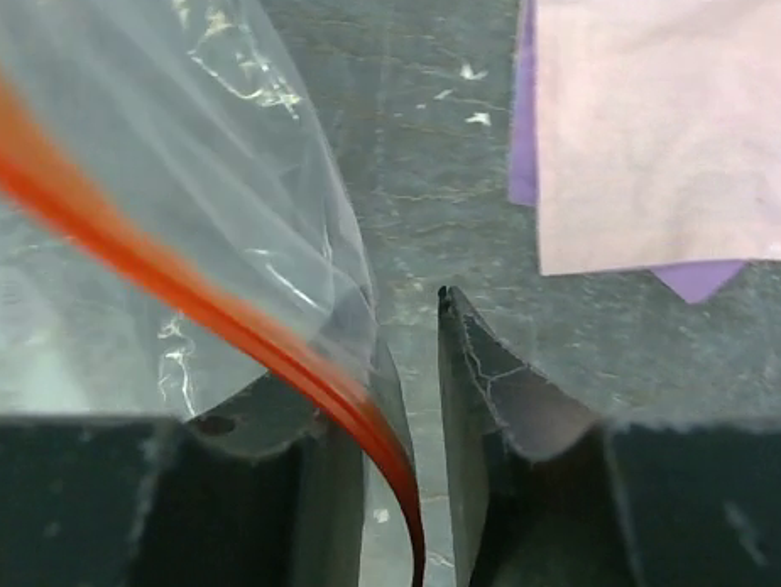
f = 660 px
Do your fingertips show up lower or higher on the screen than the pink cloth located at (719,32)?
lower
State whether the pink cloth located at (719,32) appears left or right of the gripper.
right
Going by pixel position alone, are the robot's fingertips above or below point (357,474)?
above
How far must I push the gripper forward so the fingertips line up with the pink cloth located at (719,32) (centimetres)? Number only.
20.8
